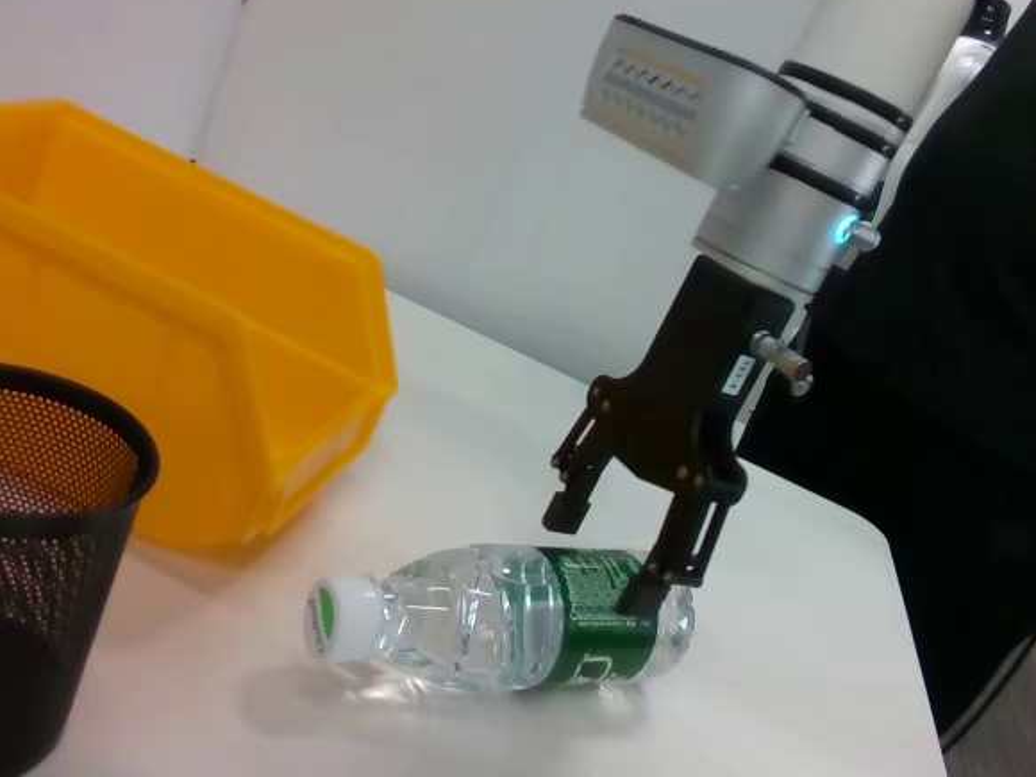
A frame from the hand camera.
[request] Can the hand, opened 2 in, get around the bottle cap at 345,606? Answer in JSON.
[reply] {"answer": true}
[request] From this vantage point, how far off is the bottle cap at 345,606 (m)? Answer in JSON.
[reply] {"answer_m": 0.406}
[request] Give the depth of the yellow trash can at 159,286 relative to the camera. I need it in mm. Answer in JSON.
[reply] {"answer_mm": 411}
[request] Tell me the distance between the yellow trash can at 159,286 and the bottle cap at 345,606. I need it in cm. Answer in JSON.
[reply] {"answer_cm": 13.9}
